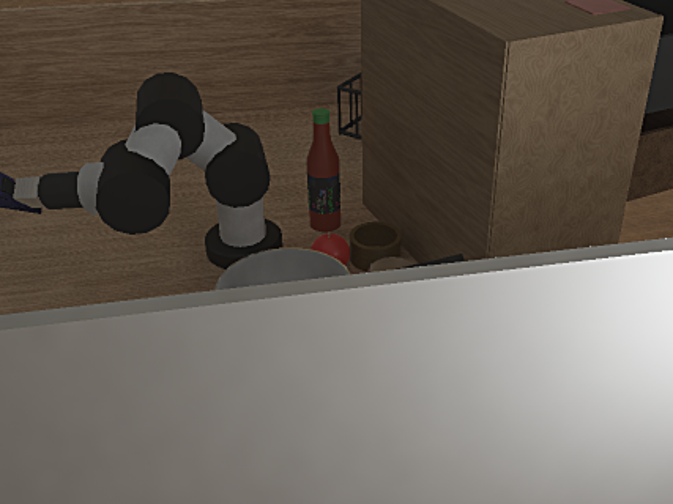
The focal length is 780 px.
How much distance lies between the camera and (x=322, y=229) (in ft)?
4.854

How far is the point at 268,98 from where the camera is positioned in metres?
1.946

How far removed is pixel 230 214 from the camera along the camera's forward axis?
1.351 m

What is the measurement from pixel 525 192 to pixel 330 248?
0.365m

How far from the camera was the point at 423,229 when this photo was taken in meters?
1.334

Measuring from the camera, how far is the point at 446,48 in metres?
1.112

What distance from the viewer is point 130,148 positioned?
3.924 feet

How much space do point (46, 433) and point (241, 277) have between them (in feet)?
1.800

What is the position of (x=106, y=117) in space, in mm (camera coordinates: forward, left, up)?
(1913, 547, 321)

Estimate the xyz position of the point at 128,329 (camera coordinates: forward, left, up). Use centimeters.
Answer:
(64.8, 16.7, -6.3)

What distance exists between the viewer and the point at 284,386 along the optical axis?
709mm

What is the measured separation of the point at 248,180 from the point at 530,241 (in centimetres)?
46.6

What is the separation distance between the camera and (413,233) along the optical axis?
1375mm

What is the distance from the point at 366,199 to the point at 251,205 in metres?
0.282

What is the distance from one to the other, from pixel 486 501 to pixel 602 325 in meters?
0.251

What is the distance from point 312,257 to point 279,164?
53.2cm

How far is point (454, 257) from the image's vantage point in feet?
3.763

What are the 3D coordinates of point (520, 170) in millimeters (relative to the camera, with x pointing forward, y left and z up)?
(1090, -260, 114)
